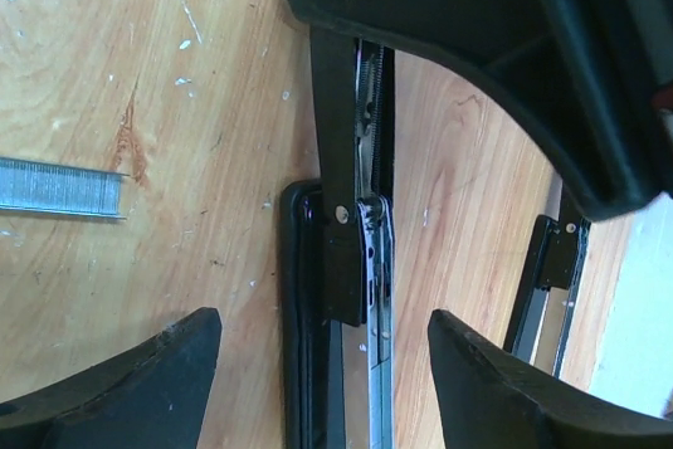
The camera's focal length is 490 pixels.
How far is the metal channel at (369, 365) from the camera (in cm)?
19.4
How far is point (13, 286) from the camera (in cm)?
12.7
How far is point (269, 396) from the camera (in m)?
0.20
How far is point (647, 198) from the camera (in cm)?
8.9
